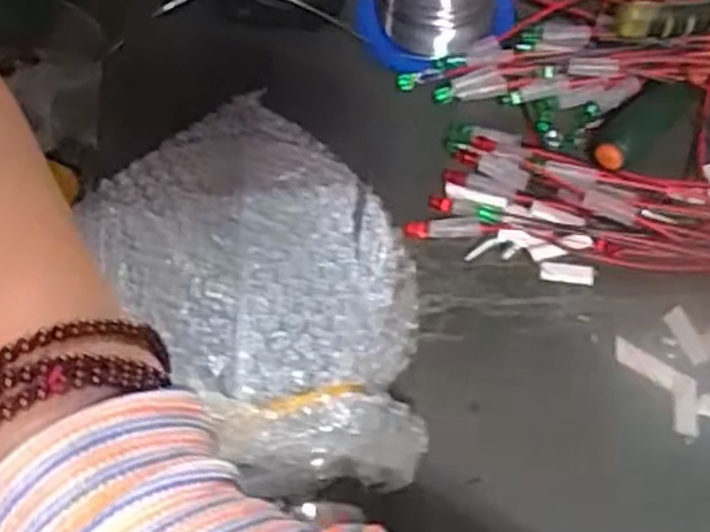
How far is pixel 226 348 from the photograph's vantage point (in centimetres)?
27.1

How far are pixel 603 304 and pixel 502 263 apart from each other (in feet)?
0.122

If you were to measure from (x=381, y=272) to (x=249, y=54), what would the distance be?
137mm

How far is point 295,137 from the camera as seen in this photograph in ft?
1.047

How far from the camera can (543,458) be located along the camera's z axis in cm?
27.8

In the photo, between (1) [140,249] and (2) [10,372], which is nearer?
(2) [10,372]

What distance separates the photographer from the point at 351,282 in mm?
284

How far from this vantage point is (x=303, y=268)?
0.948ft

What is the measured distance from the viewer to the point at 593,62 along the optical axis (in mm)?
338

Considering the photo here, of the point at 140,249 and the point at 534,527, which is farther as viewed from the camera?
the point at 140,249

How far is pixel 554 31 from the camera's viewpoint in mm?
349

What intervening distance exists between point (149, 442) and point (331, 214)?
0.125m

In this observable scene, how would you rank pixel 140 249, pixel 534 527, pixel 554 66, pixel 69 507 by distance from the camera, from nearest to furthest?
pixel 69 507 < pixel 534 527 < pixel 140 249 < pixel 554 66

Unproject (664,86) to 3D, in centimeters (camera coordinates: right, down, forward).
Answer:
(12.1, -7.0, 33.3)

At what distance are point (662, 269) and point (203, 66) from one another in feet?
0.686

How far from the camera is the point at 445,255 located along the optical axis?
0.315 m

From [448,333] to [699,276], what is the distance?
9.1cm

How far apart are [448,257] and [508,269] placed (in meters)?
0.022

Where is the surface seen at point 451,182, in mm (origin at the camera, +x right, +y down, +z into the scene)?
(36, -32, 323)

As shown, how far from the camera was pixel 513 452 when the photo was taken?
0.280 meters

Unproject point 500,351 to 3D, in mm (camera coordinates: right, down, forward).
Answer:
(49, 28, 294)

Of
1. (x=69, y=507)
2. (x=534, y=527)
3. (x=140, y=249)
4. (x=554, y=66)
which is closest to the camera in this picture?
(x=69, y=507)

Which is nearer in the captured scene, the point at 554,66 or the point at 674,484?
the point at 674,484
